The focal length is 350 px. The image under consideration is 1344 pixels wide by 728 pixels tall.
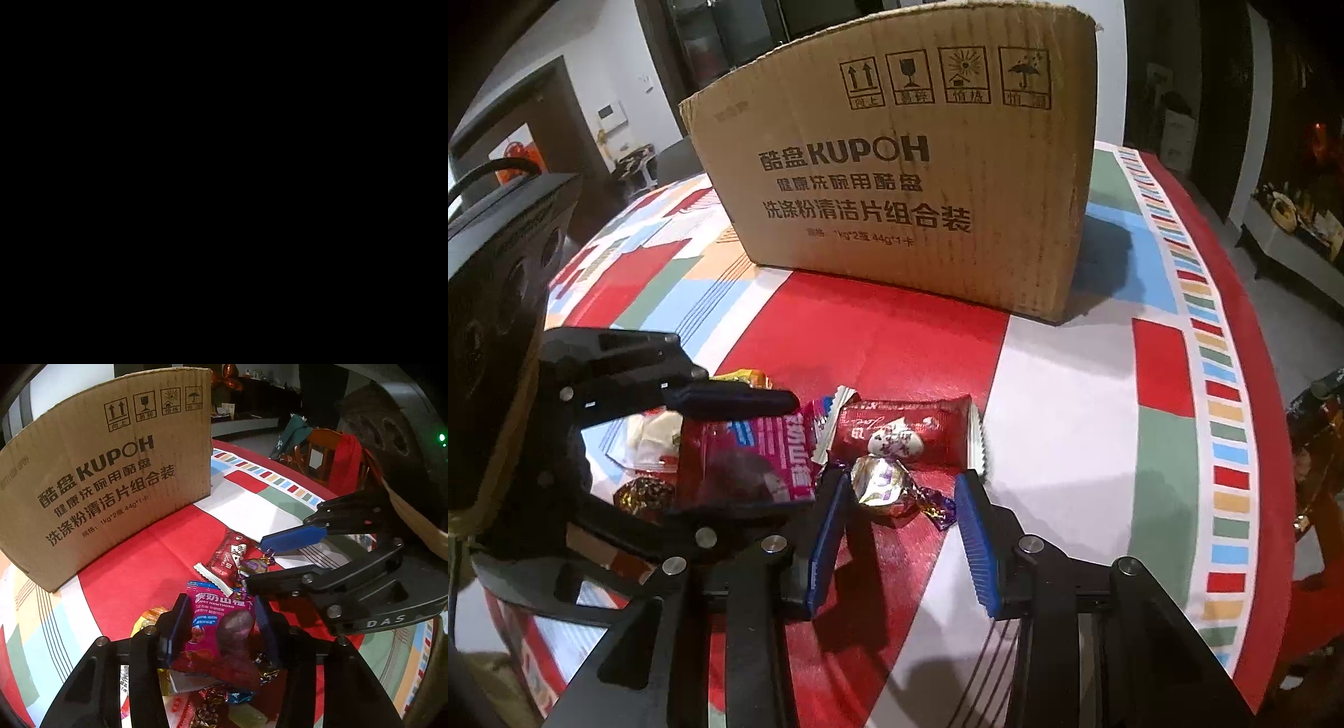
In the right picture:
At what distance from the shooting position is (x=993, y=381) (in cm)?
15.6

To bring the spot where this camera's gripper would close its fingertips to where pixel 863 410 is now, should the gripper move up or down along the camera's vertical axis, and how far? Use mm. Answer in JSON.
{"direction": "up", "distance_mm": 26}

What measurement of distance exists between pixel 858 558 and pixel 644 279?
401 mm

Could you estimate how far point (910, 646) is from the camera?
97 mm

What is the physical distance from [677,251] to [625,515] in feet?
1.22

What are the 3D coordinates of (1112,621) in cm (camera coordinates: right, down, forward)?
(4.5, 5.1, 5.1)

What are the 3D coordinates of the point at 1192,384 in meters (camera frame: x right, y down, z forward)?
(0.150, 0.000, 0.132)

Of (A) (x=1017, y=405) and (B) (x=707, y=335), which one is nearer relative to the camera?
(A) (x=1017, y=405)

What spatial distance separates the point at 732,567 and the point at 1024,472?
109 millimetres

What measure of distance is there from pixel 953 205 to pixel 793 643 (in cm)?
19.3

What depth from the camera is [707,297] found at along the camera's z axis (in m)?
0.25

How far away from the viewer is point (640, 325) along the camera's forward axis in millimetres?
251

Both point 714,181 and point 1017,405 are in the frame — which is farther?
point 714,181

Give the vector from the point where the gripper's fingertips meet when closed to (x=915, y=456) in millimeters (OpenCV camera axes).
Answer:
(4, -10, 0)

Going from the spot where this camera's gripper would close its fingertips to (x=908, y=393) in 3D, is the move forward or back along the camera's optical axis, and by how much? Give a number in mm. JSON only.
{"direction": "forward", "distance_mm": 30}

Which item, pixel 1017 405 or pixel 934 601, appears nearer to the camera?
pixel 934 601

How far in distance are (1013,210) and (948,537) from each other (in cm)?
13.2

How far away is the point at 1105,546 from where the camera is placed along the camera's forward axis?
10.4 centimetres

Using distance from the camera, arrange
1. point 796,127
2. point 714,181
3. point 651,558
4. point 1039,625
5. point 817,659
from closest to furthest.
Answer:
point 1039,625 < point 651,558 < point 817,659 < point 796,127 < point 714,181

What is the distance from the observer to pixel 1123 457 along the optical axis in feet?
0.40

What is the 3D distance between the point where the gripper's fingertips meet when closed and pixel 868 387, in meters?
0.05

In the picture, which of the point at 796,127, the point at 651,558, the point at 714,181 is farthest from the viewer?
the point at 714,181

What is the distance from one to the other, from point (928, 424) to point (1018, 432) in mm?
41

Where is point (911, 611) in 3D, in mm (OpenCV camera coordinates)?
(4, 81, 105)

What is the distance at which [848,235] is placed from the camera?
0.594 ft

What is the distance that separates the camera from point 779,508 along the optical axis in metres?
0.11

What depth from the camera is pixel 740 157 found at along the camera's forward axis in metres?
0.16
